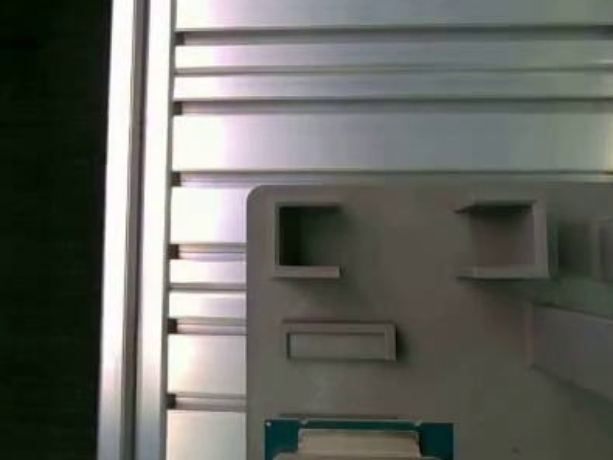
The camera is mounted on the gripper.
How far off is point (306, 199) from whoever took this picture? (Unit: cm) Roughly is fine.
32cm or so.
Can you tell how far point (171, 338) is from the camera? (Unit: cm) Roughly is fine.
About 35cm.
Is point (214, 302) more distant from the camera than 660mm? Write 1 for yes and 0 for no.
0
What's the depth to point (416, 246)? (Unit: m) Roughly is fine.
The camera is 0.33m from point (416, 246).
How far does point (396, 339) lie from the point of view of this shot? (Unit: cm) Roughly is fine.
Depth: 33cm.
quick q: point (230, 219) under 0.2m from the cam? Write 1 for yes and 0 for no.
0
